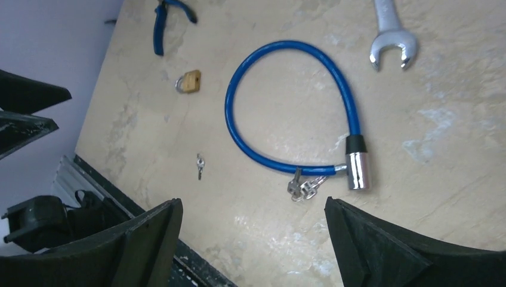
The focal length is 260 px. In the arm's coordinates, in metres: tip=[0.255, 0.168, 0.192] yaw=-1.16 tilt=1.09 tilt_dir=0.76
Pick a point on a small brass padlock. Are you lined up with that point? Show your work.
Small brass padlock: at (188, 81)
Where the gripper would land, going straight down: (343, 192)
Error right in the image ≈ -0.255 m
Error up in the image ≈ 0.195 m
Image right, in the arm's axes = (cos(yaw), sin(yaw)) = (cos(-1.16), sin(-1.16)) = (0.399, -0.917)
Image up, in the arm's axes = (-sin(yaw), cos(yaw)) = (0.917, 0.399)
Move = error right × image right + error up × image up = -0.255 × (0.399, -0.917) + 0.195 × (0.917, 0.399) = (0.077, 0.312) m
Target = tip + move = (0.255, 0.168) + (0.077, 0.312) = (0.332, 0.480) m
Length of the move = √(0.077² + 0.312²) = 0.321 m
Lined up (within 0.02 m)? 0.321 ≥ 0.02, so no
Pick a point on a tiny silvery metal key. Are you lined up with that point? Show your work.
Tiny silvery metal key: at (201, 162)
Where the gripper would land, going straight down: (343, 192)
Error right in the image ≈ -0.226 m
Error up in the image ≈ 0.048 m
Image right, in the arm's axes = (cos(yaw), sin(yaw)) = (cos(-1.16), sin(-1.16)) = (0.399, -0.917)
Image up, in the arm's axes = (-sin(yaw), cos(yaw)) = (0.917, 0.399)
Move = error right × image right + error up × image up = -0.226 × (0.399, -0.917) + 0.048 × (0.917, 0.399) = (-0.046, 0.226) m
Target = tip + move = (0.255, 0.168) + (-0.046, 0.226) = (0.209, 0.394) m
Length of the move = √((-0.046)² + 0.226²) = 0.231 m
Lined up (within 0.02 m)? 0.231 ≥ 0.02, so no
